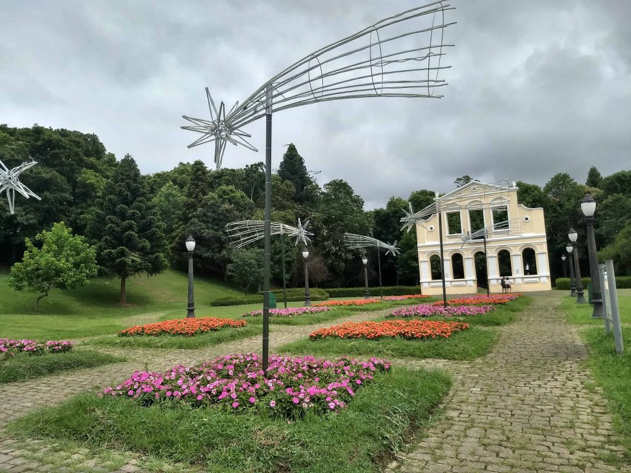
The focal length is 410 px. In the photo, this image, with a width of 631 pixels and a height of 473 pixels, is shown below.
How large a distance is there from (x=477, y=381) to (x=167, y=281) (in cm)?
3978

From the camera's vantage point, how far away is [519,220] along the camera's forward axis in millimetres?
34781

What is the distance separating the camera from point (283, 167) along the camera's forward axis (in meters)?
60.9

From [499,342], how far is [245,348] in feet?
19.3

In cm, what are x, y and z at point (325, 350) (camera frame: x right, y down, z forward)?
(22, 244, 883)

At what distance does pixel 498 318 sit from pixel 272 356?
9.37m

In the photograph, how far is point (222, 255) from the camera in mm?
45688

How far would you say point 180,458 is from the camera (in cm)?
353

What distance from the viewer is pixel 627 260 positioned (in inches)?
1394

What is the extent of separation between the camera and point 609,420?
4.23 metres

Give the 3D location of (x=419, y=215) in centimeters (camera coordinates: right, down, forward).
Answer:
(530, -108, 2102)

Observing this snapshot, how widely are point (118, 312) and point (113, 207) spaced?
8.79m

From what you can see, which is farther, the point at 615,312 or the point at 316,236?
the point at 316,236

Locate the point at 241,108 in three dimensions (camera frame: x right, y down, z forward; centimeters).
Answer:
(-89, -154, 496)

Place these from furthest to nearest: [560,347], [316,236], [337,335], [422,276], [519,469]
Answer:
[316,236], [422,276], [337,335], [560,347], [519,469]

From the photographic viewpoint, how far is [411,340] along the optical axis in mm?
9289

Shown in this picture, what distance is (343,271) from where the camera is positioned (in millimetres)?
49500

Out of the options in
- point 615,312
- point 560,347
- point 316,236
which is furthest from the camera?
point 316,236

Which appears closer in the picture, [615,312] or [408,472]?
[408,472]

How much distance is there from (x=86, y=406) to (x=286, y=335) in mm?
7839

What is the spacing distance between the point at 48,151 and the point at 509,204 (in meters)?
41.8

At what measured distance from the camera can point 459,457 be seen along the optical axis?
355cm

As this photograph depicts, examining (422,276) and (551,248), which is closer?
(422,276)
